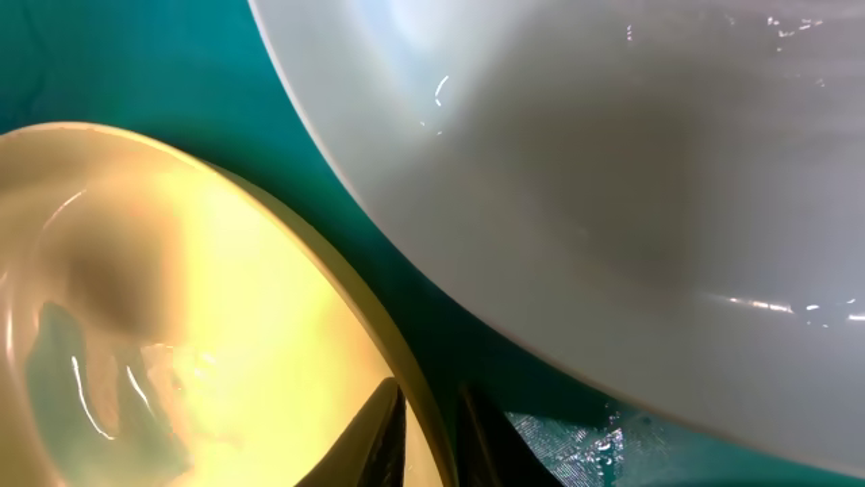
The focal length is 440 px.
the shiny round yellow plate located at 161,298 relative to the jaws, all three axes please
Answer in centimetres. No need to be exact. Return JSON. Positive means right and down and forward.
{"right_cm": -8, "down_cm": -1, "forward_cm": 3}
